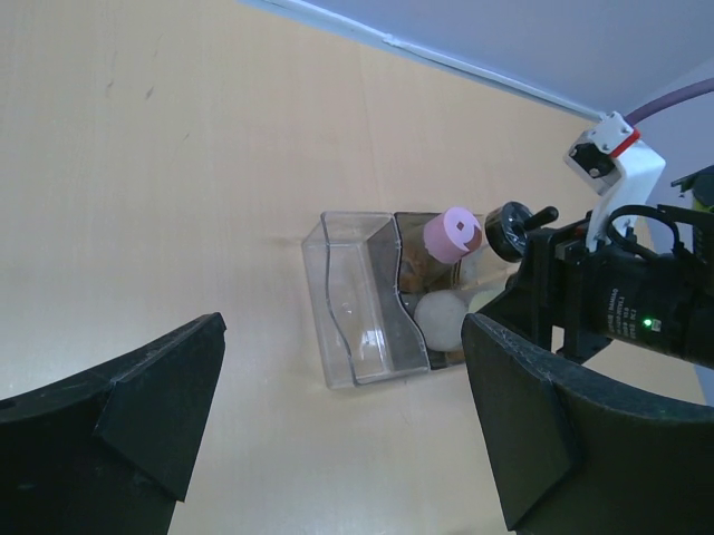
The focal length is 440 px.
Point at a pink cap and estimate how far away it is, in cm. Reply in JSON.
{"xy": [452, 234], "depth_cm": 40.6}
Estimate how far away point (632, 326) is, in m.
0.26
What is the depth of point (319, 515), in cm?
38.0
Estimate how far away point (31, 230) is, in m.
0.34
